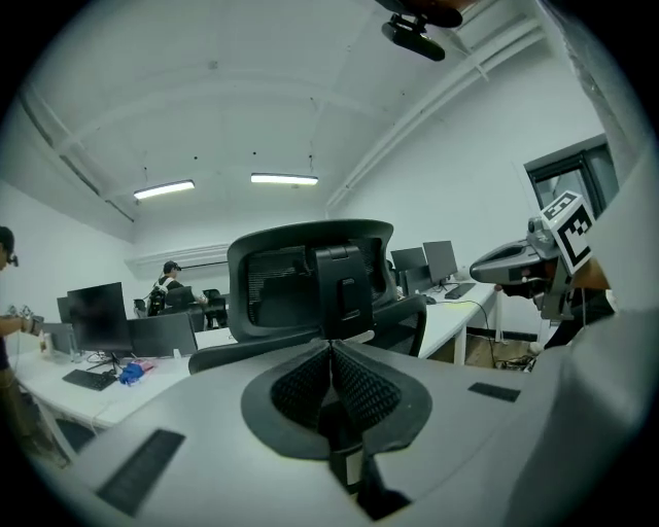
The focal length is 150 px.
### Would you say the point at (453, 183) or the point at (201, 214) is farther from the camera?
the point at (201, 214)

### Which lies at a shorter distance from the camera: the point at (244, 224) or the point at (399, 248)?
the point at (399, 248)

### How far off is the point at (378, 243) from whoever took this picture? Round it. Don't use digits.
twenty-nine centimetres

### depth from camera for the point at (196, 266)
Round it. Don't use digits.
three hundred twenty-seven centimetres

### Tell me if the point at (231, 159) is beyond 100 centimetres from the camera.
yes

### How far apart, point to point, are the point at (244, 224) and the point at (453, 183)? Round it. Don't use digits.
four hundred twenty-one centimetres

### If you stretched a string from the point at (196, 266) straight to the point at (201, 214), how long would it be? Round it. Don't use digits.
one hundred thirty-one centimetres

### How much distance lies between the point at (378, 243) and the point at (399, 248), point to point? Round it. Don't use digits.
two hundred fifty-three centimetres

